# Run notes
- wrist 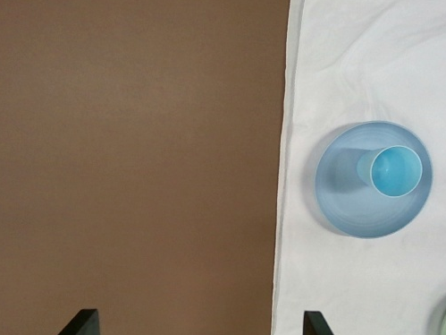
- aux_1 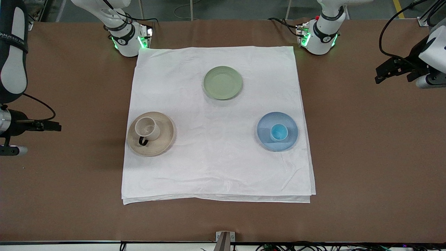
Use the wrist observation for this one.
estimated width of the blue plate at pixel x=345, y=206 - 21 centimetres
